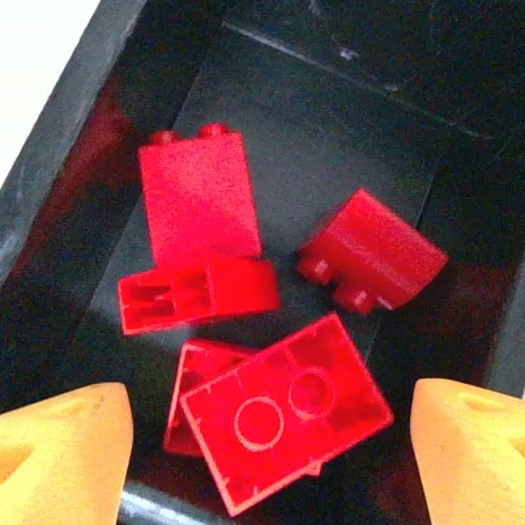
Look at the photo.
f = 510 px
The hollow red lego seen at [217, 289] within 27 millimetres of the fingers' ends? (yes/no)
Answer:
No
